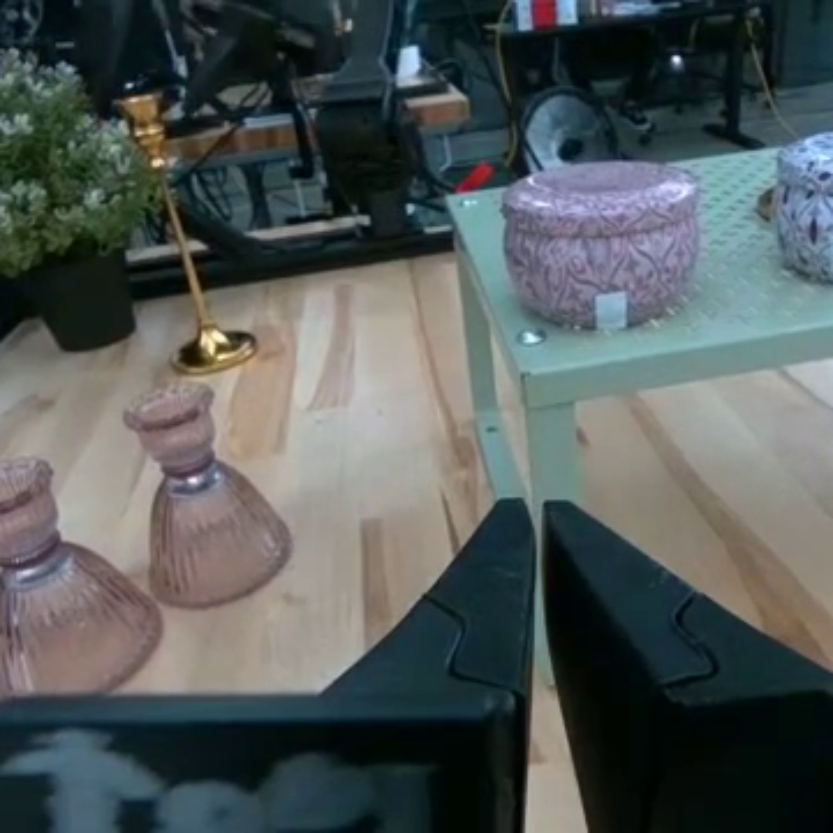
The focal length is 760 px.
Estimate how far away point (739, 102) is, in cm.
359.0
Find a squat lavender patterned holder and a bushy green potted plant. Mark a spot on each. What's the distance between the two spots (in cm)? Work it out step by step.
Squat lavender patterned holder: pixel (602, 216), depth ~ 21.4 cm
Bushy green potted plant: pixel (31, 183), depth ~ 52.0 cm
Difference in the image plane ~ 35.9 cm
Depth difference = 52.0 - 21.4 = 30.6 cm
Distance = sqrt(difference in the image plane**2 + depth difference**2) = sqrt(35.9**2 + 30.6**2) = 47.2 cm
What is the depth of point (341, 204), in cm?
78.8
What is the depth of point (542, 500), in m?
0.239
